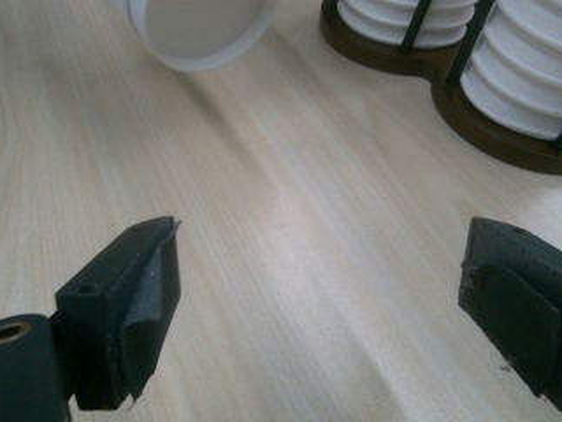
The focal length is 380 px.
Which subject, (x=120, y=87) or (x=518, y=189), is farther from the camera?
(x=120, y=87)

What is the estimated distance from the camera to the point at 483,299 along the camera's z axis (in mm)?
87

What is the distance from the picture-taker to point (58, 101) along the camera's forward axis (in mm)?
204

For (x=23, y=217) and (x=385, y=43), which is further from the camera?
(x=385, y=43)

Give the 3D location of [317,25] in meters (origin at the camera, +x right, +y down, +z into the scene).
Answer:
(0.026, -0.131, 0.269)

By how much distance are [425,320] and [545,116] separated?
11.7 centimetres

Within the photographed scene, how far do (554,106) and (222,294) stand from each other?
170 millimetres

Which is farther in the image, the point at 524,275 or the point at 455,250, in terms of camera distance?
the point at 455,250

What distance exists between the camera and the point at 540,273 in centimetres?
7.1

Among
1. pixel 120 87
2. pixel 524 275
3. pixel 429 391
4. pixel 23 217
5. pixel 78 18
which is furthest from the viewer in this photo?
pixel 78 18

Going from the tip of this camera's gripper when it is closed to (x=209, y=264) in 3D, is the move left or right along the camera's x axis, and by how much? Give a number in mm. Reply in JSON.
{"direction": "left", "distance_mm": 38}

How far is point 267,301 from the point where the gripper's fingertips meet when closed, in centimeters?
4.3

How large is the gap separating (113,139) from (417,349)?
0.545ft

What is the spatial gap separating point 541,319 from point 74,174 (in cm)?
18.1

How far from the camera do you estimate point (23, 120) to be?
0.635ft

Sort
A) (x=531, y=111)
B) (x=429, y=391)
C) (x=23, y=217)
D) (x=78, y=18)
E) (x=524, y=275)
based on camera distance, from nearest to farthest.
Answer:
(x=524, y=275), (x=429, y=391), (x=23, y=217), (x=531, y=111), (x=78, y=18)

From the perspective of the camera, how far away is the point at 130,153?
185 millimetres

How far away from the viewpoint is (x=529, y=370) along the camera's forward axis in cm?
7.4

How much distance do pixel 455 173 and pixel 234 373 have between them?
0.140 meters

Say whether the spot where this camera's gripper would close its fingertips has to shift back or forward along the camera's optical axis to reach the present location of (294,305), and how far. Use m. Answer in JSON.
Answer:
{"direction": "forward", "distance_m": 0.032}

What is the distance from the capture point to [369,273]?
153 millimetres

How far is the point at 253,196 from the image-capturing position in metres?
0.174

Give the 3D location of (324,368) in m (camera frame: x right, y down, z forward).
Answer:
(0.015, 0.054, 0.131)

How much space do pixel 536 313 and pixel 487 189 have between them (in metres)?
0.128

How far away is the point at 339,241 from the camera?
16.2 centimetres

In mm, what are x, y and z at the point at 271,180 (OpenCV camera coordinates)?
(-4, -14, 180)

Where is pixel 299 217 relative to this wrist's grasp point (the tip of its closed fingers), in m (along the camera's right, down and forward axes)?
(-0.001, -0.006, 0.056)
